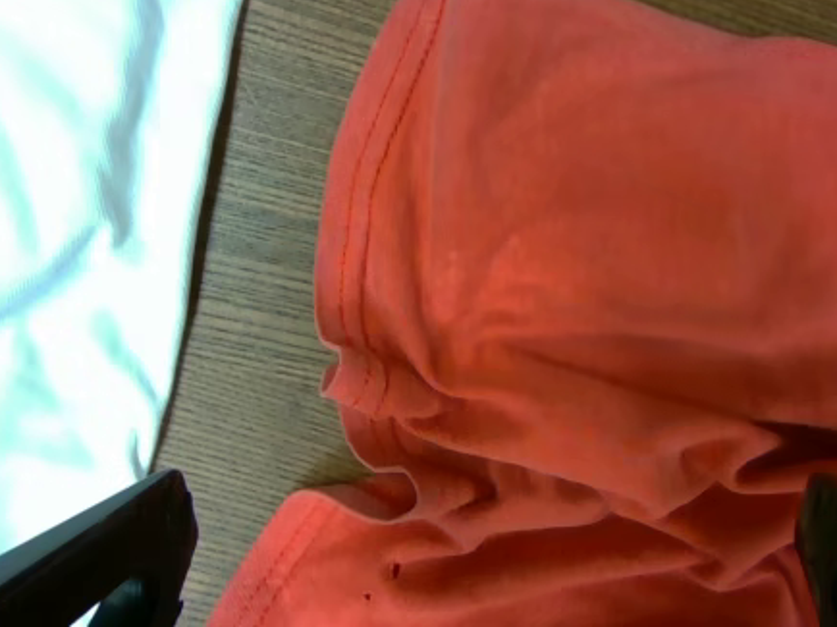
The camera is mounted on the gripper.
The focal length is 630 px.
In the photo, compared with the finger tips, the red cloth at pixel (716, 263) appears higher.
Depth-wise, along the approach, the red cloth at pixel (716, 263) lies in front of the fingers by 10.2 cm.
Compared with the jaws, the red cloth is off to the right.
